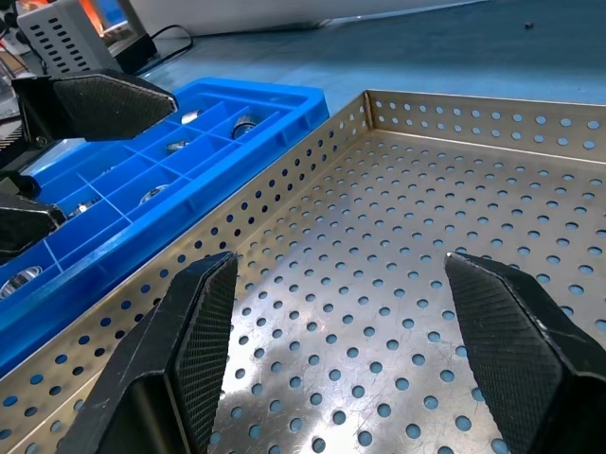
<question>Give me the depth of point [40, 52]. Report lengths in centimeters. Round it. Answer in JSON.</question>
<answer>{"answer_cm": 62}</answer>
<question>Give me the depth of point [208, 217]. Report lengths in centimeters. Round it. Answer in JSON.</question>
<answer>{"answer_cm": 25}</answer>
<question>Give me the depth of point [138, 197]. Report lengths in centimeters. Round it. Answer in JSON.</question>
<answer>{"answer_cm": 33}</answer>
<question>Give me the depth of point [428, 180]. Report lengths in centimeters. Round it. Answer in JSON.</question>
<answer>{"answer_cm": 28}</answer>
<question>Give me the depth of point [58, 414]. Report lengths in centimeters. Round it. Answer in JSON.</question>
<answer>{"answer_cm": 21}</answer>
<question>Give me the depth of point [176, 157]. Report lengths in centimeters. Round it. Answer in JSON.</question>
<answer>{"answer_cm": 35}</answer>
